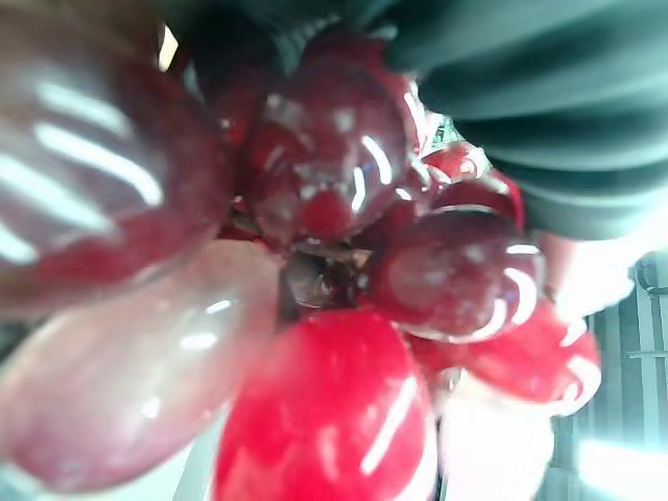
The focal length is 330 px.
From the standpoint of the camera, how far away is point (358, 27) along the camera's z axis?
61 mm

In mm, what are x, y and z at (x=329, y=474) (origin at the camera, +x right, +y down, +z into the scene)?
(-2, 38, 61)

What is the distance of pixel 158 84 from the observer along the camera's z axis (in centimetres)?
6.2

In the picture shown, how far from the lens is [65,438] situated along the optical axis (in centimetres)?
6.1

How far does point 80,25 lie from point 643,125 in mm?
92

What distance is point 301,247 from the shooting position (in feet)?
0.250

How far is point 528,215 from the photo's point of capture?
7.0cm

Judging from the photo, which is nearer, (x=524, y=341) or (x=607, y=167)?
(x=607, y=167)

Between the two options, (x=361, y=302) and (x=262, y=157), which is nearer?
(x=262, y=157)

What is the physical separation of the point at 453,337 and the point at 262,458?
4.5cm

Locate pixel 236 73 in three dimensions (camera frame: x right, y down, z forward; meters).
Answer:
(-0.025, -0.047, 0.079)

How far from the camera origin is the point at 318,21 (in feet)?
0.216

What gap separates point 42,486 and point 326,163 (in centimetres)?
8.4

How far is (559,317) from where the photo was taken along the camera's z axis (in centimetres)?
7.8

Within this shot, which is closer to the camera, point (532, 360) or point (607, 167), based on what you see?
point (607, 167)

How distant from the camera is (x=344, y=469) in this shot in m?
0.061

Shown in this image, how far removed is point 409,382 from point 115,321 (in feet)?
0.192

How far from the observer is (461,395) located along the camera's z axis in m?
0.101

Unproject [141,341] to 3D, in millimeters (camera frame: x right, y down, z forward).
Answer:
(-39, 14, 64)

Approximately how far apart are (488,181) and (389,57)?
0.042m
